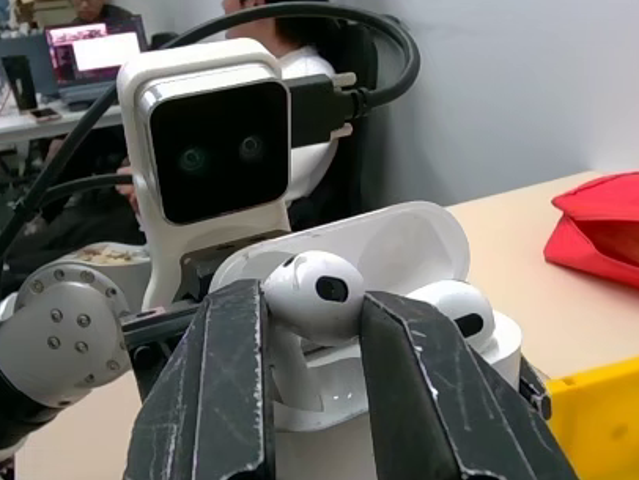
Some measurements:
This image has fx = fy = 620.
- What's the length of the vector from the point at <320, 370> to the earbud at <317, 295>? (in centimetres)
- 2.4cm
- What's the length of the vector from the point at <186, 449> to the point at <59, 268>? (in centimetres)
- 22.0cm
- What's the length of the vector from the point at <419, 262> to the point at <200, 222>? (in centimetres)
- 7.2cm
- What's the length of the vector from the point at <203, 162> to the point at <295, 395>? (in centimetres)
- 8.9cm
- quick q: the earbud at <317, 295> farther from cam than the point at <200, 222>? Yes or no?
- No
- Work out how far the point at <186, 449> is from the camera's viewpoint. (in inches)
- 2.3in
